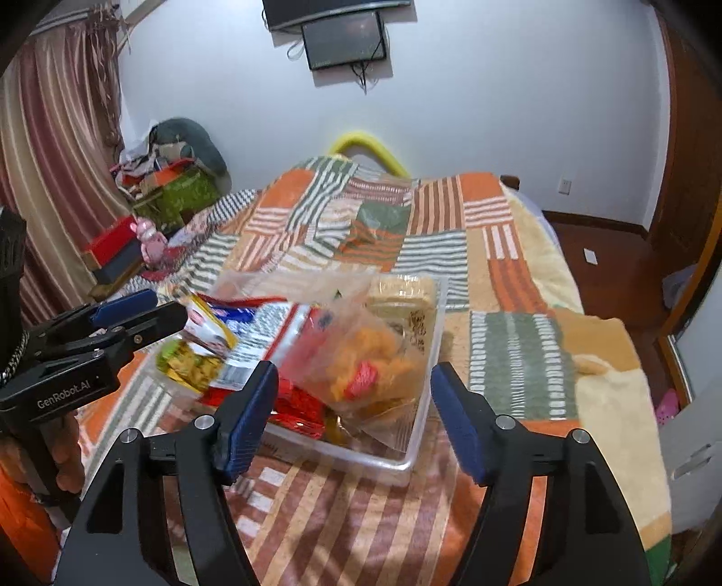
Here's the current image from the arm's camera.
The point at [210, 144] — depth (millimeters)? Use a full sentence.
The range from the camera to the point at [210, 144] is 1371 mm.
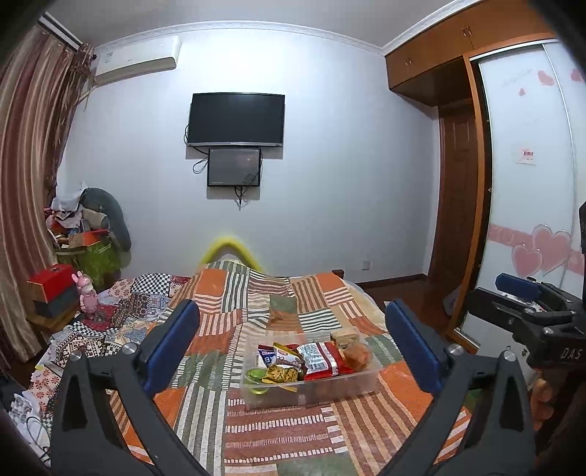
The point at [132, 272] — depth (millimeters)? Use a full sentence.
The range from the camera to the point at [132, 272] is 1563 mm.
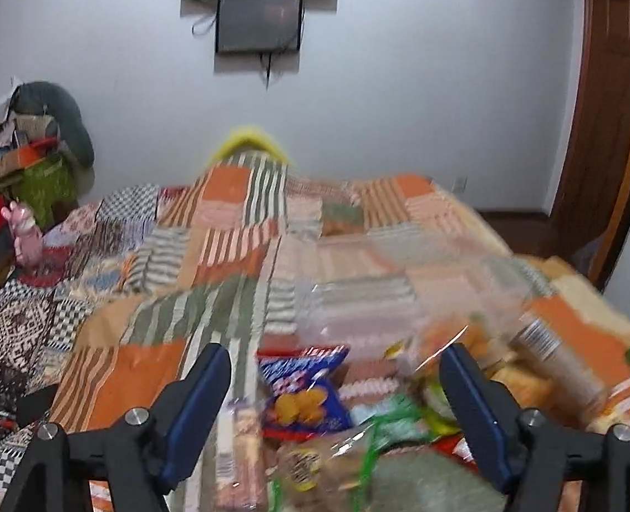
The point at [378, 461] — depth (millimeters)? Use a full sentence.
The range from the camera to the point at [378, 461] is 232 mm.
